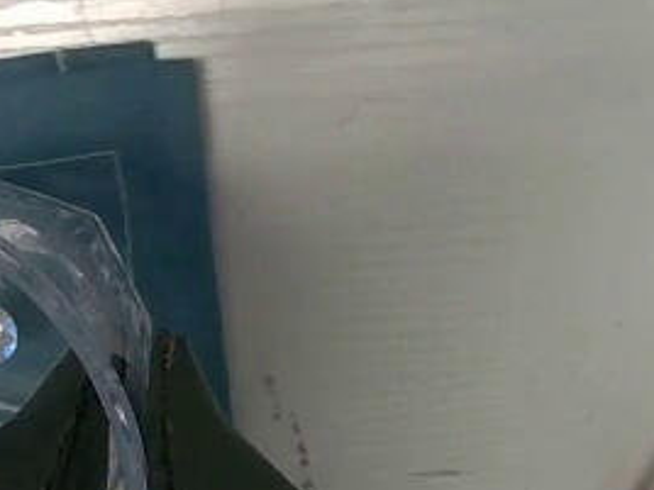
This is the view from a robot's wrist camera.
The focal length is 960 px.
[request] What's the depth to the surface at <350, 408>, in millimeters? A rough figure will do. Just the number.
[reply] 232
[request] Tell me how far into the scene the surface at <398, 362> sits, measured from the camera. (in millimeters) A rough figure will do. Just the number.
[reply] 230
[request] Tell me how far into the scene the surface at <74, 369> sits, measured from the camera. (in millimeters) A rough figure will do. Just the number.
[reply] 121
